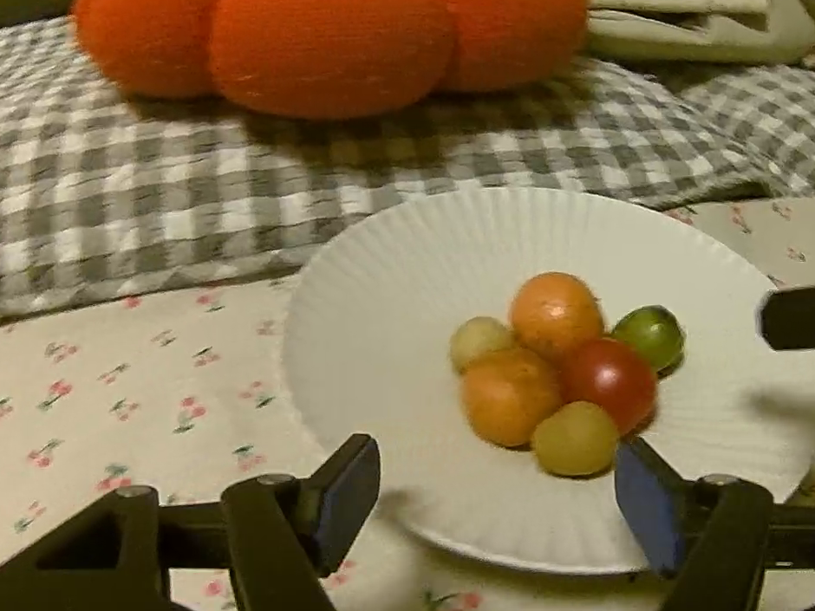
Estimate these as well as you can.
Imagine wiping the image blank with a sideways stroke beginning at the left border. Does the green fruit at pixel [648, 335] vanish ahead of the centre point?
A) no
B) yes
A
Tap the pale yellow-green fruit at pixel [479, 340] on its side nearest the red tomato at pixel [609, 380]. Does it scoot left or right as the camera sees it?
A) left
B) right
A
